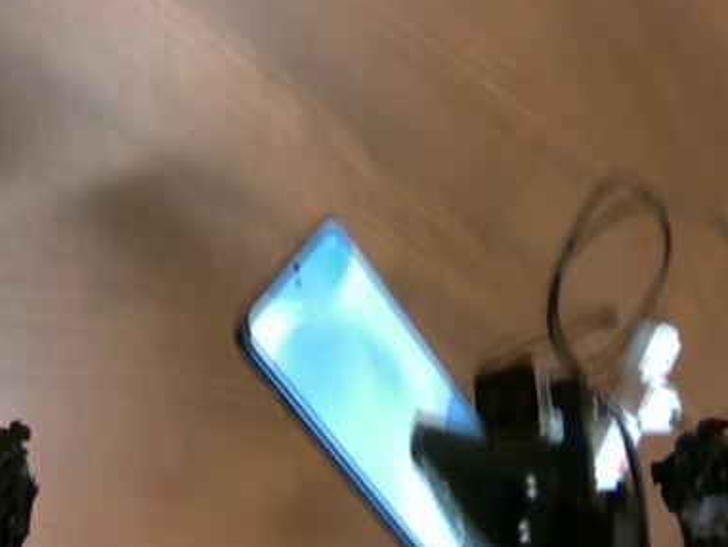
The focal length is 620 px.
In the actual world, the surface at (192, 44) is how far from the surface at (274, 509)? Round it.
Straight line: 14 inches.
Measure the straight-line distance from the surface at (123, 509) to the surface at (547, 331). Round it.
My estimate is 16 inches.
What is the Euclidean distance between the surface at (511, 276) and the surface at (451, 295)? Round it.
About 3 inches apart.
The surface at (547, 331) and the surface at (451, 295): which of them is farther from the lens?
The surface at (547, 331).
